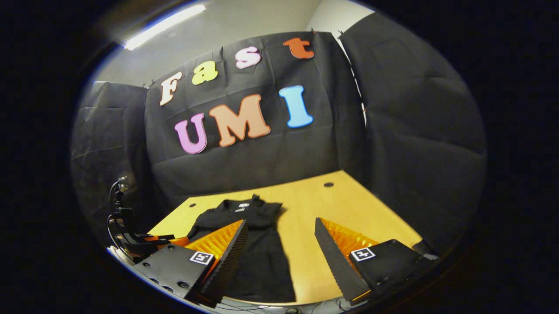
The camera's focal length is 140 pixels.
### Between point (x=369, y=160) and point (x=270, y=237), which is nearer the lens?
Point (x=270, y=237)

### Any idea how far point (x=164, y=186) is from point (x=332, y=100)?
1.481 m

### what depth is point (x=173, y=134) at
0.865 m

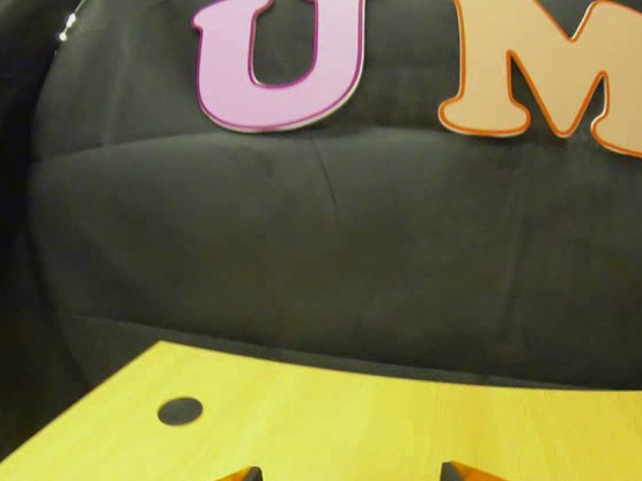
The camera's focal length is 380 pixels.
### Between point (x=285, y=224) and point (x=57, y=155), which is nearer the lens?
Point (x=285, y=224)

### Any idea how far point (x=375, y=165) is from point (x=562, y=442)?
0.386 m

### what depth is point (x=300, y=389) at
0.371 m

